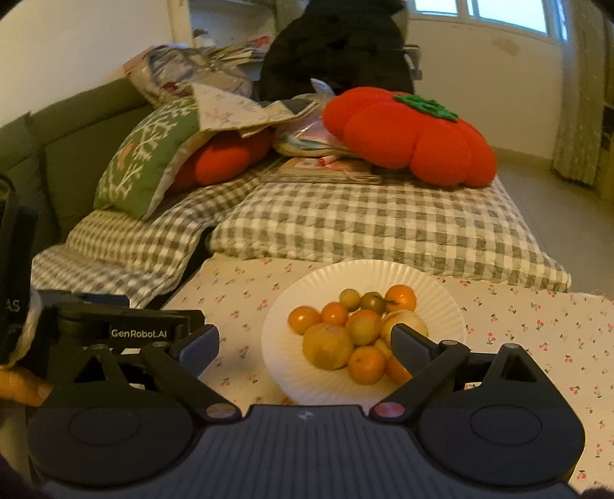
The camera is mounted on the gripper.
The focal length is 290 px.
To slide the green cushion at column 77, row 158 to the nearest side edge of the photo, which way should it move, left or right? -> Left
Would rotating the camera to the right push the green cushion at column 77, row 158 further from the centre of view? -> Yes
